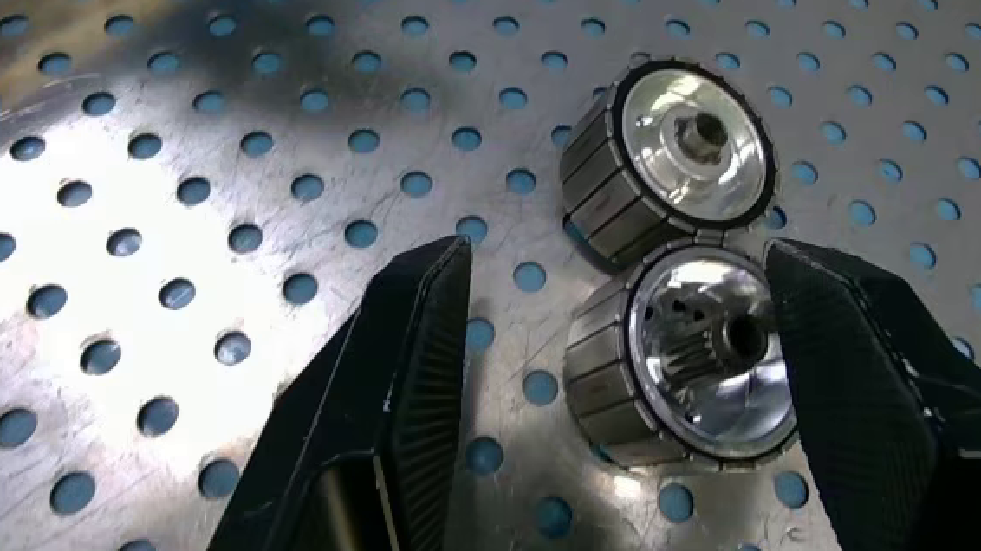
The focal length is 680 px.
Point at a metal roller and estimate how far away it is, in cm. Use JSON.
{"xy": [675, 364], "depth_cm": 10.3}
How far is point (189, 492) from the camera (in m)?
0.105
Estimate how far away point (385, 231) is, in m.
0.131
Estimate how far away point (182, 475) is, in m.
0.106
